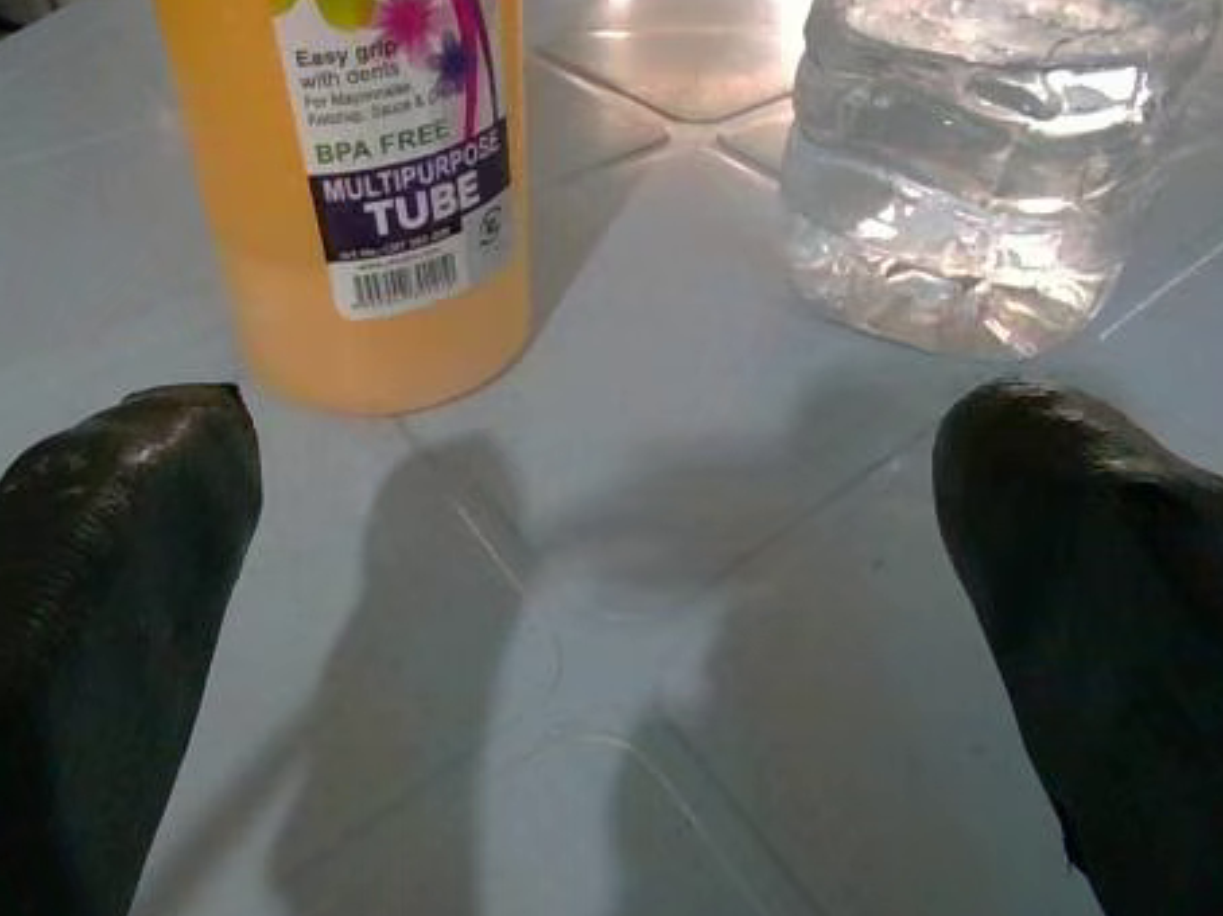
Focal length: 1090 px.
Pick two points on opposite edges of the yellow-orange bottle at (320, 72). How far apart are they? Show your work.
Actual span ≈ 4.8 cm
Endpoints: (175, 77), (520, 66)
Span in pixels = sqrt((520 - 175)^2 + (77 - 66)^2) = 345 px
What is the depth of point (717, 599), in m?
0.14
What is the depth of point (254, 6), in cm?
13.6
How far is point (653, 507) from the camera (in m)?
0.16
